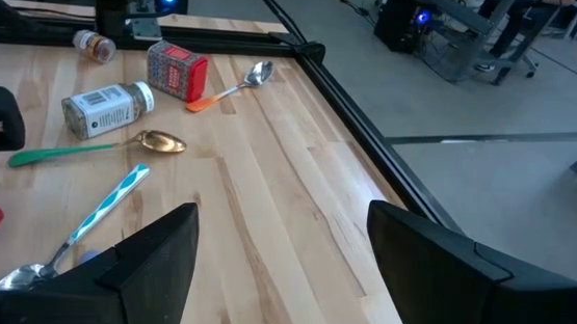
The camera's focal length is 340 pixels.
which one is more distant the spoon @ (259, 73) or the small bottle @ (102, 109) the spoon
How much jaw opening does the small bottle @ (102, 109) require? ~0.052 m
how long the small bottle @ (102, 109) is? ~0.112 m
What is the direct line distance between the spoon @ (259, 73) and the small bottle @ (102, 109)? ~0.282 m
